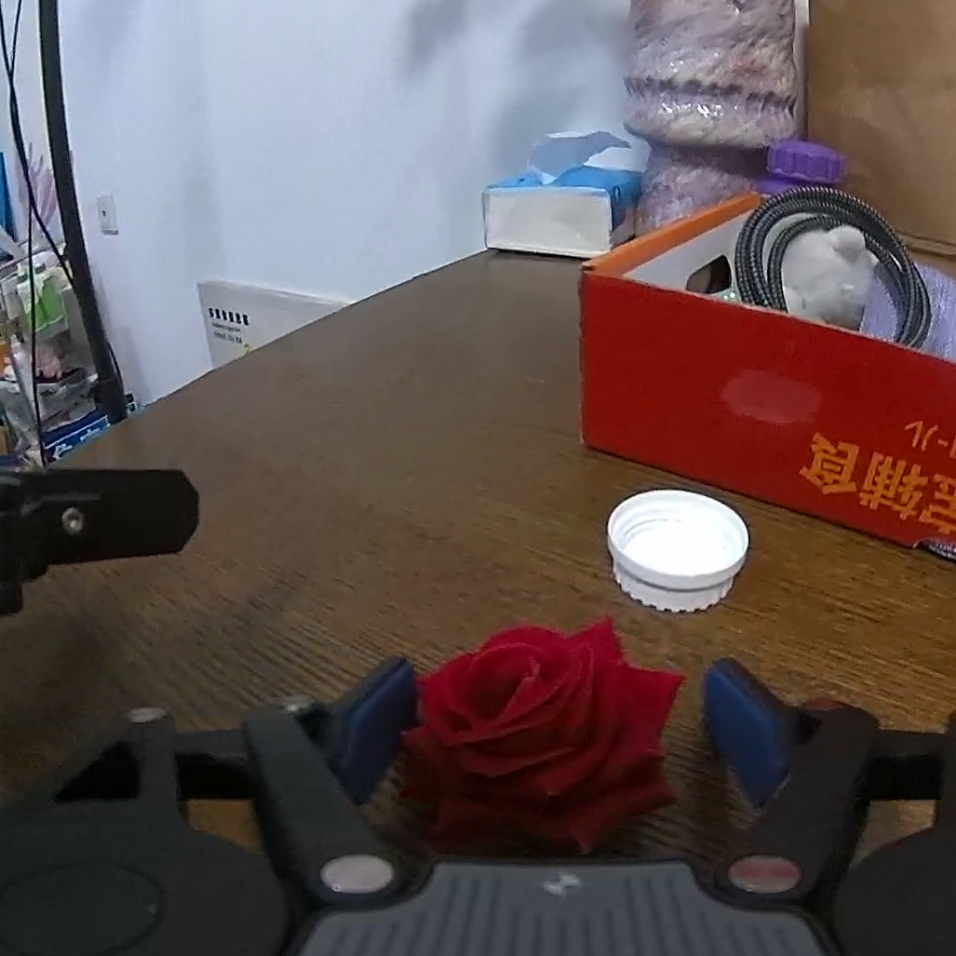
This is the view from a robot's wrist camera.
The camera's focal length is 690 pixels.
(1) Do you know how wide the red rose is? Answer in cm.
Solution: About 4.8 centimeters
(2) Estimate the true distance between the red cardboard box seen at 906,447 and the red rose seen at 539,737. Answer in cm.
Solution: About 14.4 centimeters
